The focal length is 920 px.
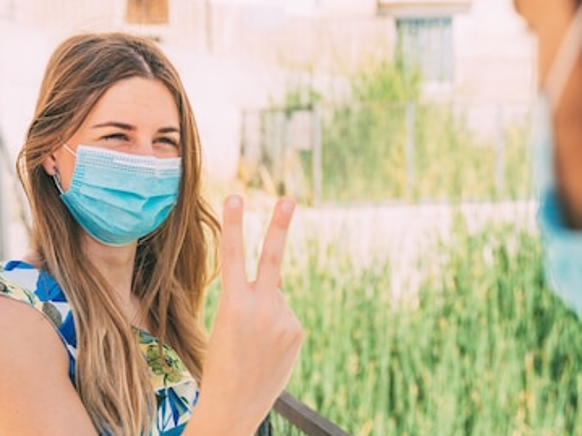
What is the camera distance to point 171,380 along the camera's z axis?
1.38 meters

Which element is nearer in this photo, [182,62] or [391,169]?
[391,169]

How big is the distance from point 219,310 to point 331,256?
334 cm

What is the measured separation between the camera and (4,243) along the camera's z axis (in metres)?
5.04

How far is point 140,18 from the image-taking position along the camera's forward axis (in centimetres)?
1786

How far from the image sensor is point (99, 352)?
1.21 metres

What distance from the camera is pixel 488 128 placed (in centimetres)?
928

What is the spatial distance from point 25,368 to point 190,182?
0.52 m

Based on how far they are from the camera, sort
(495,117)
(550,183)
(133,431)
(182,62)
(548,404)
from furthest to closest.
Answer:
1. (182,62)
2. (495,117)
3. (548,404)
4. (133,431)
5. (550,183)

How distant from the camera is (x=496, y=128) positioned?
28.6ft

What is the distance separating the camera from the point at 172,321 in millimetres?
1551

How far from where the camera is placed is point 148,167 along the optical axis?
145 cm

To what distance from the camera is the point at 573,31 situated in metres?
0.42

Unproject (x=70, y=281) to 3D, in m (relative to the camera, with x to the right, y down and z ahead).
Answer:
(-0.31, 0.09, 1.30)

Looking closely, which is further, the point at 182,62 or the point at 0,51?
the point at 182,62

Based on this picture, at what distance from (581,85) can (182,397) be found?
1047 millimetres

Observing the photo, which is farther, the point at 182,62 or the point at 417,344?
the point at 182,62

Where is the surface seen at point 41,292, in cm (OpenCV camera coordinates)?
(-34, 10, 124)

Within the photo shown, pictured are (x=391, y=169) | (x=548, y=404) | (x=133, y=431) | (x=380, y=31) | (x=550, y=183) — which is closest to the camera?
(x=550, y=183)

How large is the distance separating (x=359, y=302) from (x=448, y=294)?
14.7 inches

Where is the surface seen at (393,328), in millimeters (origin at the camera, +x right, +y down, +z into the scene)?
(411, 443, 3737)

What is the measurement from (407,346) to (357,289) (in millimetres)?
446

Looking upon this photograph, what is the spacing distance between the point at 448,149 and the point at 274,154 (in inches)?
184
